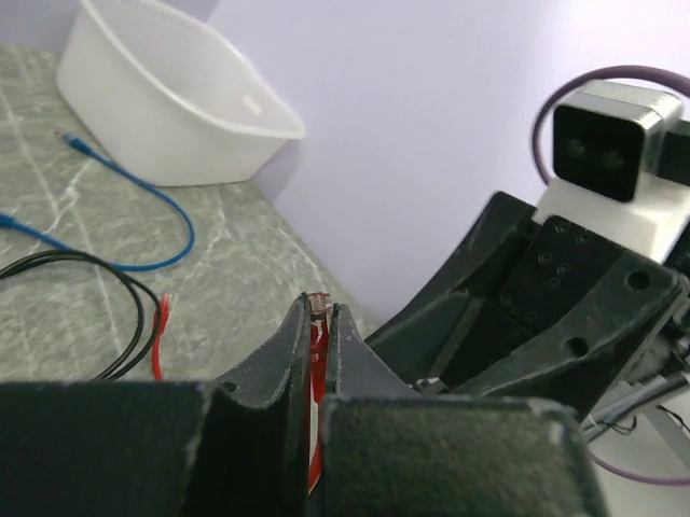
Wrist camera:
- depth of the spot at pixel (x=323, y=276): 30.5 inches
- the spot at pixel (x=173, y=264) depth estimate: 20.6 inches
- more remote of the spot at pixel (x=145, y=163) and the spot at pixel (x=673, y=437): The spot at pixel (x=673, y=437)
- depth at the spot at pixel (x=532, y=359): 6.0 inches
